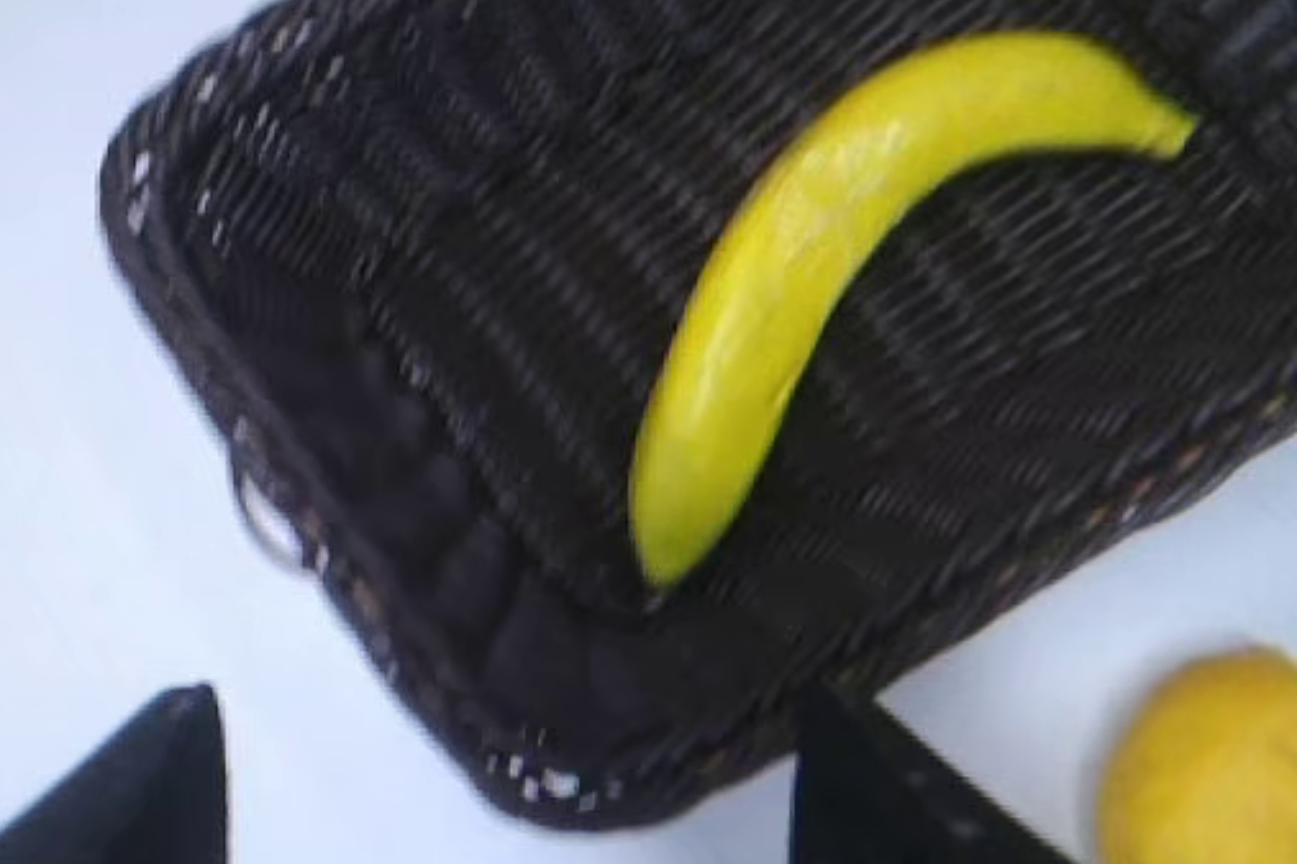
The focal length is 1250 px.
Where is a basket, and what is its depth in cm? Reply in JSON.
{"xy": [331, 506], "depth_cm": 28.0}
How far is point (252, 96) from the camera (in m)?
0.29
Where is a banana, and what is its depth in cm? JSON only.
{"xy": [811, 252], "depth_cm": 30.1}
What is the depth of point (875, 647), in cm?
25.2
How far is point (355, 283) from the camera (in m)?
0.35
